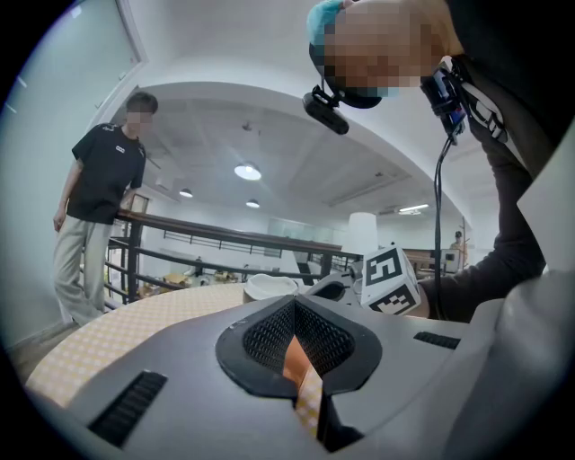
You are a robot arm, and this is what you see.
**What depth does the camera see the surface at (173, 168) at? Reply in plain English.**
The range from the camera to the surface at (173, 168) is 134.8 inches.

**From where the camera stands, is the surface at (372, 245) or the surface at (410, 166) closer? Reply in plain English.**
Looking at the surface at (372, 245) and the surface at (410, 166), what sits nearer the lens is the surface at (372, 245).

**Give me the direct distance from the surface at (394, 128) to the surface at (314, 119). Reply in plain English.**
The actual distance between the surface at (394, 128) and the surface at (314, 119) is close to 41.2 inches.

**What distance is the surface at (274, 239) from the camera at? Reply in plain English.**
From the viewpoint of this photo, the surface at (274, 239) is 30.8 inches away.

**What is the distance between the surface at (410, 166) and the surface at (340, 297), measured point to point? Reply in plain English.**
distance from the surface at (410, 166) to the surface at (340, 297) is roughly 78.7 inches

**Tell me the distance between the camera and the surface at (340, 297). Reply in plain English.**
Looking through the camera, the surface at (340, 297) is about 8.1 inches away.

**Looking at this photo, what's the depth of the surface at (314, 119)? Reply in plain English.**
In camera coordinates, the surface at (314, 119) has a depth of 41.7 inches.

